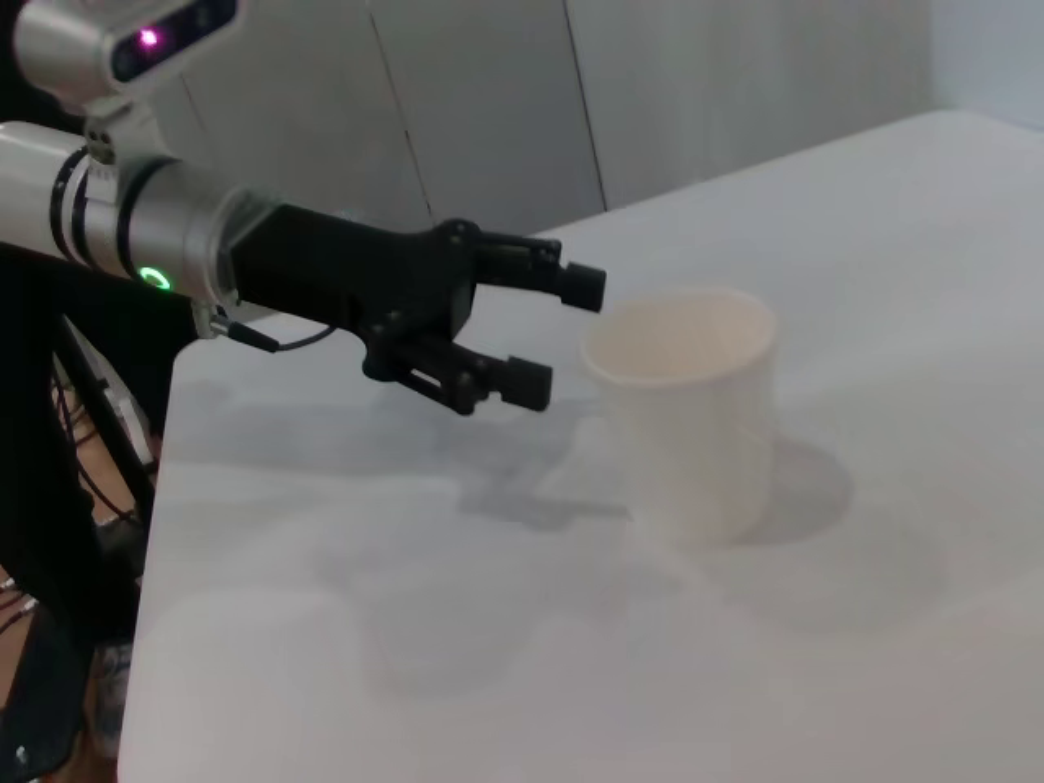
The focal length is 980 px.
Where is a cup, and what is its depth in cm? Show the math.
Pixel: (679, 359)
Opposite edges: (665, 294), (741, 534)
Size in the image = √((741 − 665)² + (534 − 294)²) = 252 px
Real size ≈ 9.9 cm
Depth = focal length × real size ÷ size in the image = 980 × 9.9 ÷ 252 = 38.5 cm
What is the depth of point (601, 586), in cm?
37.9
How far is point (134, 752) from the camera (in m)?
0.35
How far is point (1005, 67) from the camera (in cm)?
67.3
